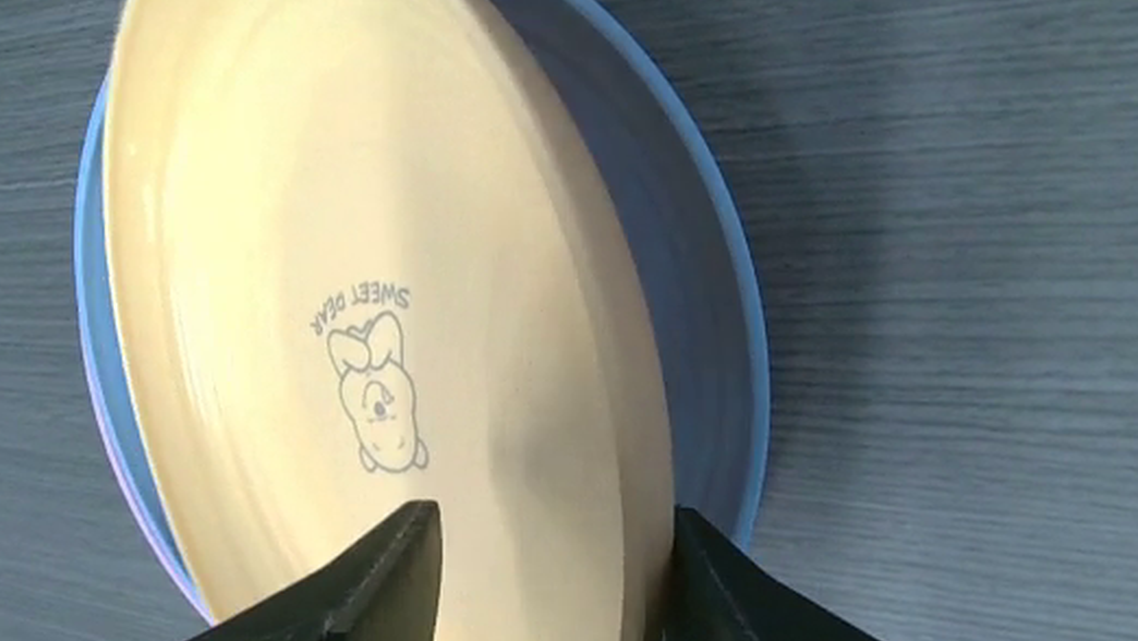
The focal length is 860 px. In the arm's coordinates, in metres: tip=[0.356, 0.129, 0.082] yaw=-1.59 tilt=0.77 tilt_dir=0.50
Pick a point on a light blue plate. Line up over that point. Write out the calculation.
Light blue plate: pixel (657, 164)
Spot straight below the gripper: (583, 493)
Error right in the picture: about 0.006 m
Error up in the picture: about 0.061 m
Picture right, in the arm's axes = (cos(yaw), sin(yaw)) = (cos(-1.59), sin(-1.59)) = (-0.019, -1.000)
Picture up, in the arm's axes = (-sin(yaw), cos(yaw)) = (1.000, -0.019)
Move = error right * picture right + error up * picture up = 0.006 * (-0.019, -1.000) + 0.061 * (1.000, -0.019) = (0.061, -0.007) m
Target = tip + move = (0.356, 0.129) + (0.061, -0.007) = (0.417, 0.122) m
Length of the move = sqrt(0.061^2 + (-0.007)^2) = 0.061 m
Lined up to begin with (within 0.02 m)? 0.061 >= 0.02, so no
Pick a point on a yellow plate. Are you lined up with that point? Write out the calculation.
Yellow plate: pixel (380, 306)
Spot straight below the gripper: (583, 493)
Error right in the picture: about -0.058 m
Error up in the picture: about 0.031 m
Picture right, in the arm's axes = (cos(yaw), sin(yaw)) = (cos(-1.59), sin(-1.59)) = (-0.019, -1.000)
Picture up, in the arm's axes = (-sin(yaw), cos(yaw)) = (1.000, -0.019)
Move = error right * picture right + error up * picture up = -0.058 * (-0.019, -1.000) + 0.031 * (1.000, -0.019) = (0.032, 0.057) m
Target = tip + move = (0.356, 0.129) + (0.032, 0.057) = (0.388, 0.186) m
Length of the move = sqrt(0.032^2 + 0.057^2) = 0.065 m
Lined up (within 0.02 m)? 0.065 >= 0.02, so no
